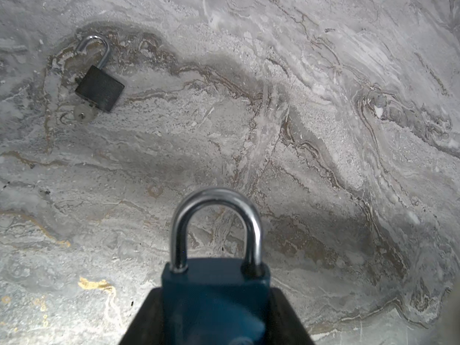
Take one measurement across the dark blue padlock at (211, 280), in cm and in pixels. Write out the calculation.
Physical size ≈ 3.5 cm
Endpoints: (161, 280), (269, 280)
Size in pixels = 269 - 161 = 108 px
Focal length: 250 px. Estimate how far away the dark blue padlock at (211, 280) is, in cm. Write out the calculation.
Depth = focal length × physical size / size in pixels = 250 × 3.5 / 108 = 8.1 cm
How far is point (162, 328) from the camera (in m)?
0.076
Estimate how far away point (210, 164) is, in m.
0.272
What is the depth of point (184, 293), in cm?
7.8
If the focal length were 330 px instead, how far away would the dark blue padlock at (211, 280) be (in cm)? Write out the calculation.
Depth = focal length × physical size / size in pixels = 330 × 3.5 / 108 = 10.7 cm
